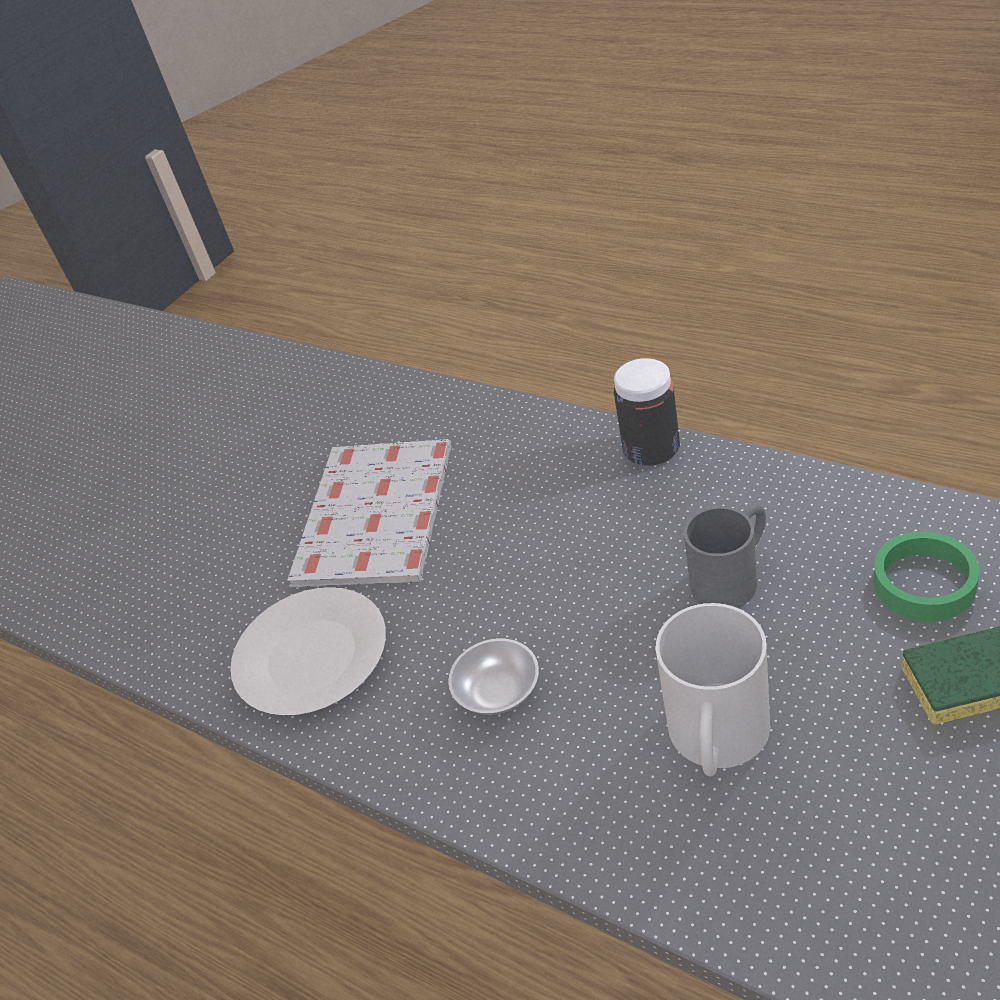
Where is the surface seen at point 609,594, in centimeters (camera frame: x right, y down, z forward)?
(11.2, 9.6, 112.7)

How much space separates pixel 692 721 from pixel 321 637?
16.55 inches

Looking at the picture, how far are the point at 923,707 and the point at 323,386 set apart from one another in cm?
87.1

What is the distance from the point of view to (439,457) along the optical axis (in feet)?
4.326

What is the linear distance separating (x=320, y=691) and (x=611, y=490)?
1.276 feet

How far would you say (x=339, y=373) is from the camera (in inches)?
59.25

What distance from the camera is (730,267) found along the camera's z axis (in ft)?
9.180

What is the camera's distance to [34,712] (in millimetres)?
2164

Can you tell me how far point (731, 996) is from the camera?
152.8cm

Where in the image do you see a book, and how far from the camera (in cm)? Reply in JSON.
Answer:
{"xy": [372, 515], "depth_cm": 126.7}

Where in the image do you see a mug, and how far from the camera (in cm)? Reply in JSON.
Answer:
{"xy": [724, 569], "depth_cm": 104.3}

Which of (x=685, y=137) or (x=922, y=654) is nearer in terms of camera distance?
(x=922, y=654)

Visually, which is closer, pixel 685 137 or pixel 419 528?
pixel 419 528

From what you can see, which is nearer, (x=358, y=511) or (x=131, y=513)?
(x=358, y=511)

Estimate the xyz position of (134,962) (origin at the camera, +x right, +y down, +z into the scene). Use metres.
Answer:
(-0.575, 0.728, 1.739)

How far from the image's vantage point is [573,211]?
3.152 m

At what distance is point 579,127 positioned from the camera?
11.563 feet

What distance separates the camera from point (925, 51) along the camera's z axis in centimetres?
343.8

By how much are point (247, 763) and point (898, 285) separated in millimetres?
1815
